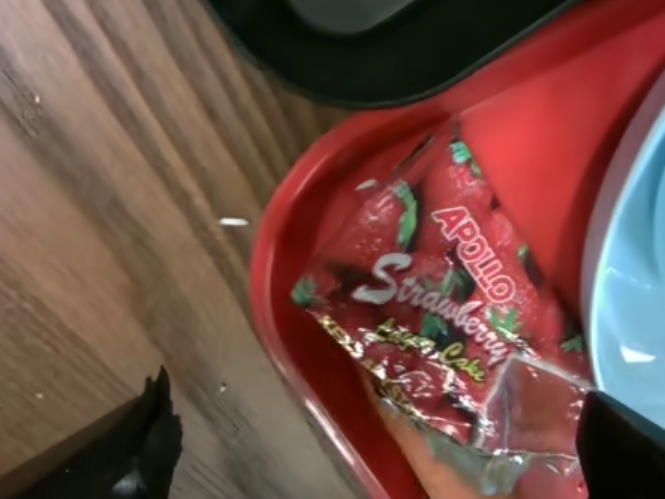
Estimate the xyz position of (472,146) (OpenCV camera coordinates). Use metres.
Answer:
(0.037, -0.027, 0.125)

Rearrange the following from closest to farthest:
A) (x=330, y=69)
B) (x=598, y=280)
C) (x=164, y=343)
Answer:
1. (x=330, y=69)
2. (x=598, y=280)
3. (x=164, y=343)

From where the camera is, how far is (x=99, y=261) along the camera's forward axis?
13.5 cm

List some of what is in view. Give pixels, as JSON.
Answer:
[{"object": "red-and-white wrapper", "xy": [445, 319]}]

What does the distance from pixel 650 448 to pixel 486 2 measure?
0.087 meters

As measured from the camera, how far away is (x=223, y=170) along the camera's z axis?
12.6cm

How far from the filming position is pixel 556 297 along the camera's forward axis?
0.458 ft

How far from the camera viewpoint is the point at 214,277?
0.139m

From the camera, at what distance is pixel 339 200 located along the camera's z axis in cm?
12.7

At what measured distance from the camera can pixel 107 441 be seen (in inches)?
3.02

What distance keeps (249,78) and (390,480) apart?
5.43 inches

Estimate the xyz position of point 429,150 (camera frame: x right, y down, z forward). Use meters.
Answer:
(0.023, -0.024, 0.116)

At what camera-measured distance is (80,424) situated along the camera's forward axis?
157mm

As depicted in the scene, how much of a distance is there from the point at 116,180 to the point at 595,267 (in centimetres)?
12.4

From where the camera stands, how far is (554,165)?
0.129 meters

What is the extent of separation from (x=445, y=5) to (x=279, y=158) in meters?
0.053

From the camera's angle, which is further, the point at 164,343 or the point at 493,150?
the point at 164,343

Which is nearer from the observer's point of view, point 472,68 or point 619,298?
point 472,68
